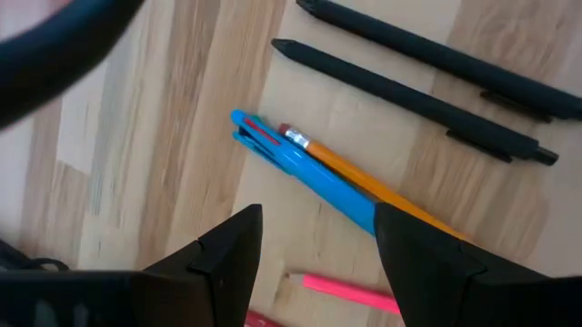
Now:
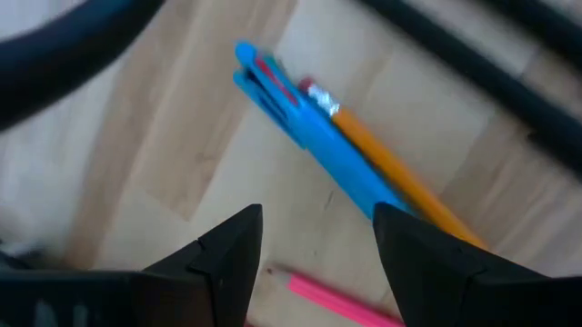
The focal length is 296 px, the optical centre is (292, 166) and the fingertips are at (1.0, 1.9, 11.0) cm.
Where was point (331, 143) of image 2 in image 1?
[309, 168]
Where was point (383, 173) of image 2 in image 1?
[352, 182]
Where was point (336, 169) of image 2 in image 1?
[317, 186]
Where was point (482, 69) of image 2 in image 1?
[402, 94]
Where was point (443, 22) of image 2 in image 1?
[367, 68]
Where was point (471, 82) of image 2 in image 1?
[396, 105]
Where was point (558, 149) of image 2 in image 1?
[469, 139]
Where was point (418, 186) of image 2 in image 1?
[380, 187]
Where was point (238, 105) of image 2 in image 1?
[239, 155]
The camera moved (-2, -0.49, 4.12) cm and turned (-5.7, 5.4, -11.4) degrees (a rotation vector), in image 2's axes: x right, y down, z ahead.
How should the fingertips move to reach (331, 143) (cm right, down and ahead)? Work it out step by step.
Same point in image 1: (309, 168)
Lens distortion: small
With the camera's turn undone = (309, 168) rotated by (5.7, -5.4, 11.4) degrees = (283, 139)
Shift in x = 283 − 331 = -48 px
Pixels from centre = 283 − 292 = -9 px
Depth = (focal length × move right − pixels from centre × move ahead) ÷ shift = (296 × (-2) − (-9) × 4.12) ÷ (-48) = (-592 − (-37.08)) ÷ (-48) = -554.92 ÷ (-48) = 11.6 cm
Right of the camera = (x − centre x) × depth ÷ focal length = (331 − 292) × 11.6 ÷ 296 = 1.5 cm
Down from the camera = (y − centre y) × depth ÷ focal length = (143 − 166) × 11.6 ÷ 296 = -0.9 cm
From the fingertips = (right, down, depth) − fingertips = (1.5, -0.9, 11.6) − (1.0, 1.9, 11.0) = (0.5, -2.8, 0.6) cm
Would the fingertips close on that exact spot? no
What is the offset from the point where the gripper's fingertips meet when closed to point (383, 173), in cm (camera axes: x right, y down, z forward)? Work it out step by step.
Same point in image 1: (352, 182)
Lens distortion: small
With the camera's turn undone = (352, 182) rotated by (5.7, -5.4, 11.4) degrees = (322, 161)
Shift in x = 322 − 383 = -61 px
Pixels from centre = 322 − 292 = 30 px
Depth = (focal length × move right − pixels from centre × move ahead) ÷ shift = (296 × (-2) − 30 × 4.12) ÷ (-61) = (-592 − 123.6) ÷ (-61) = -715.6 ÷ (-61) = 11.7 cm
Right of the camera = (x − centre x) × depth ÷ focal length = (383 − 292) × 11.7 ÷ 296 = 3.6 cm
Down from the camera = (y − centre y) × depth ÷ focal length = (173 − 166) × 11.7 ÷ 296 = 0.3 cm
From the fingertips = (right, down, depth) − fingertips = (3.6, 0.3, 11.7) − (1.0, 1.9, 11.0) = (2.6, -1.6, 0.7) cm
Would the fingertips close on that exact spot? maybe
